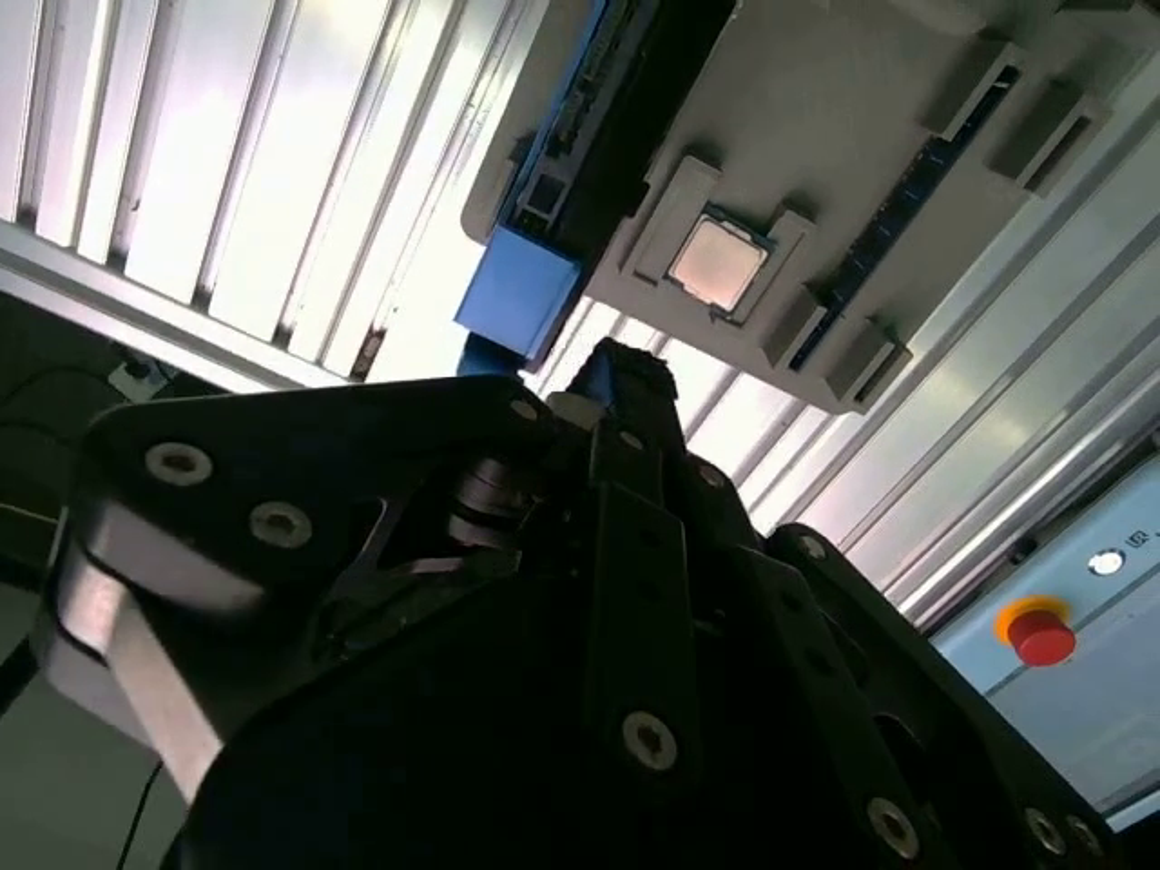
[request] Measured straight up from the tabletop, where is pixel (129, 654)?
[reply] 271 millimetres
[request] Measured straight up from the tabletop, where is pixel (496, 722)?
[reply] 276 millimetres
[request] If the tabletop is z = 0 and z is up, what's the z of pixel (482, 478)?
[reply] 231 millimetres
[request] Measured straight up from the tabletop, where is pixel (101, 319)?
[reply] 0 millimetres
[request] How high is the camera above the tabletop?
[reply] 318 millimetres
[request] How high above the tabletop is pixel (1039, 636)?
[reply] 53 millimetres
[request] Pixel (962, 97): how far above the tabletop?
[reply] 27 millimetres
